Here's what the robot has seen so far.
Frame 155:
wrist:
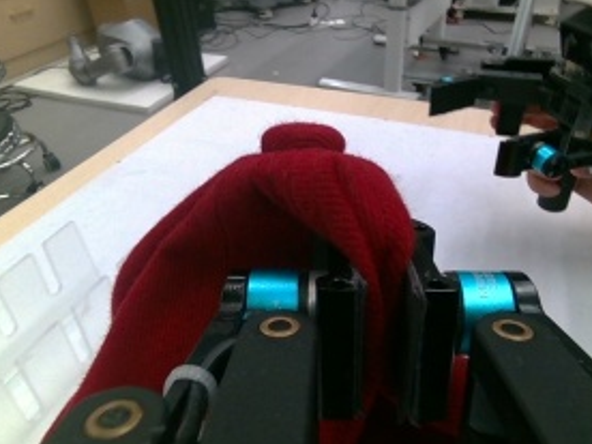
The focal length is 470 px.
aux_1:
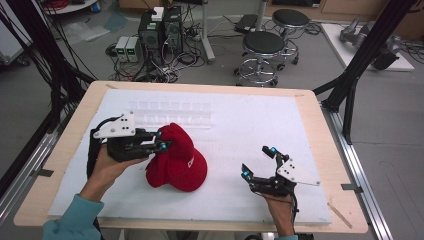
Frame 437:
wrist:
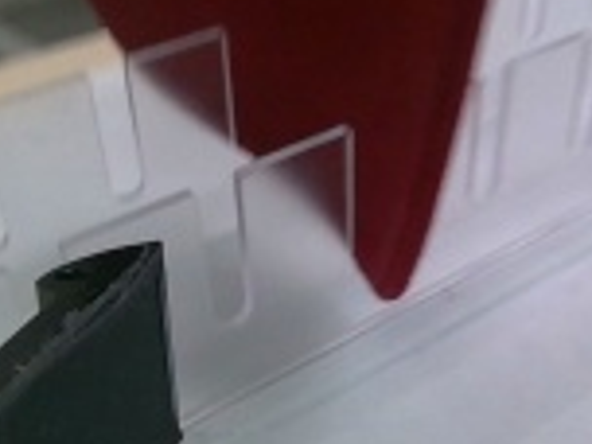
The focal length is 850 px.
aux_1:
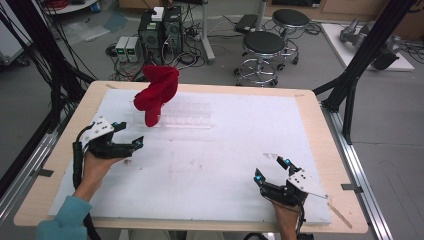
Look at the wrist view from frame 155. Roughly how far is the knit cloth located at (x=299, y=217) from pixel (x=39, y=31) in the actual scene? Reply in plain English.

10.6 feet or so.

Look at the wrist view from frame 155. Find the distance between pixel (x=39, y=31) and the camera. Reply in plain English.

9.1 feet.

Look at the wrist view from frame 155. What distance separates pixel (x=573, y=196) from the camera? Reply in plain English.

1.4 feet, roughly.

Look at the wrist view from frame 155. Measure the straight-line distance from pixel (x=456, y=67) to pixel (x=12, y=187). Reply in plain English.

It comes to 7.4 feet.

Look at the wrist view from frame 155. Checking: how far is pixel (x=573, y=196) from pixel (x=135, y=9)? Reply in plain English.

Around 9.6 feet.

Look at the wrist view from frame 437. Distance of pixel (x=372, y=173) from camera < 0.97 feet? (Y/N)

Y

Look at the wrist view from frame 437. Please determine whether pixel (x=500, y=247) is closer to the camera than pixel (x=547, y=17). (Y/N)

Y

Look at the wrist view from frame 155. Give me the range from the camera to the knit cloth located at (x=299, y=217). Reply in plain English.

Depth: 0.3 feet.

